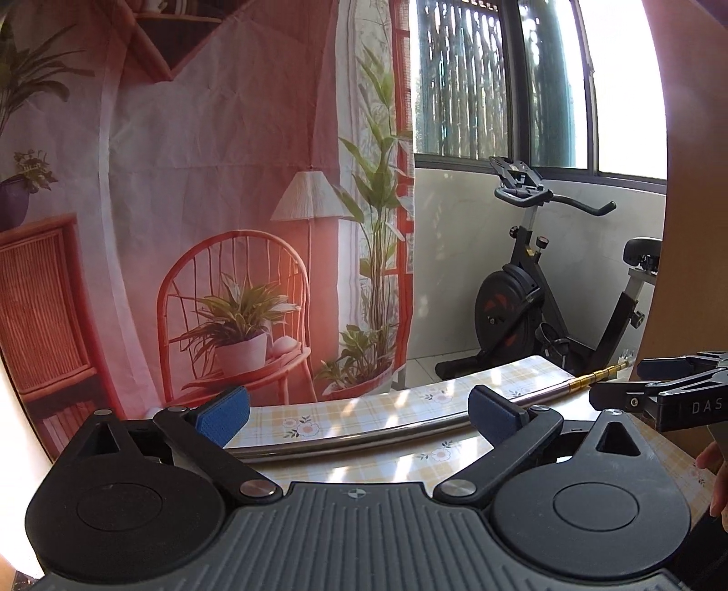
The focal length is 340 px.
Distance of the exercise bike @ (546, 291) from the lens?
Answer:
Maybe 47.4 in.
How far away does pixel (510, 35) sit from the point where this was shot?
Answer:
It's about 55.1 in away.
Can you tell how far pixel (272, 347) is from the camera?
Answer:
It's about 32.8 in away.
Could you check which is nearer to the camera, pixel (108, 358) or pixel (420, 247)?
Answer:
Going with pixel (108, 358).
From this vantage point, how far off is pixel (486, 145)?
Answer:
I'd estimate 65.8 in.
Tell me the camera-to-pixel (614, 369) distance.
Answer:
Close to 25.3 in.
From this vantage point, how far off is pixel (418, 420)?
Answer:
It's 22.9 in away.
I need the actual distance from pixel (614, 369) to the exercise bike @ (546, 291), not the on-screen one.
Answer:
Somewhere around 24.3 in.
